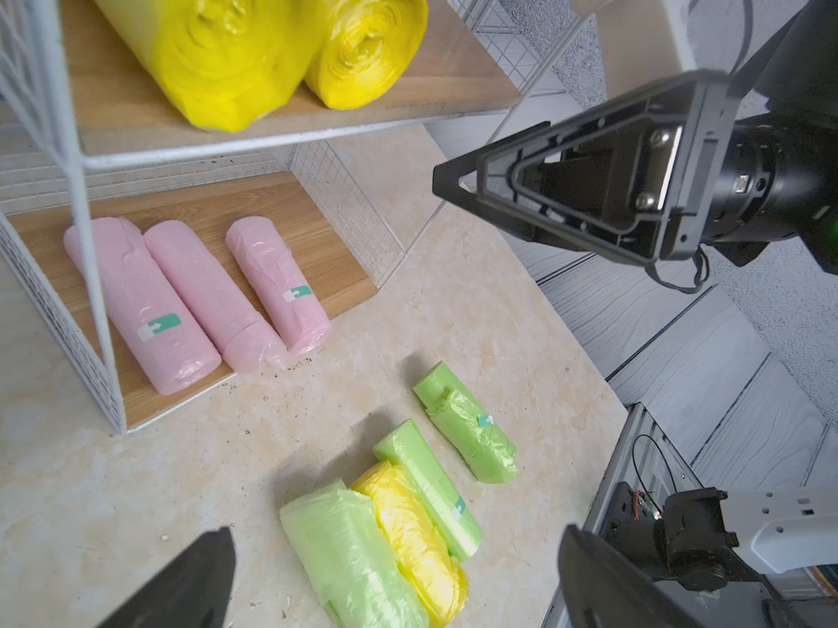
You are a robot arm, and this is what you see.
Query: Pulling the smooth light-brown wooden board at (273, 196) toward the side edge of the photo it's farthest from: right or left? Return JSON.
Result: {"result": "right"}
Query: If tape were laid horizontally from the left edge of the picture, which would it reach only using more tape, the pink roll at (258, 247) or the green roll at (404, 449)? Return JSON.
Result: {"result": "the green roll"}
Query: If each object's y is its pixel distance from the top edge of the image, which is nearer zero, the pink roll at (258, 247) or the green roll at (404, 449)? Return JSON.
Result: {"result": "the pink roll"}
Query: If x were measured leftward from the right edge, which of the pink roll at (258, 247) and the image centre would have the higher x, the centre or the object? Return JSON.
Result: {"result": "the object"}
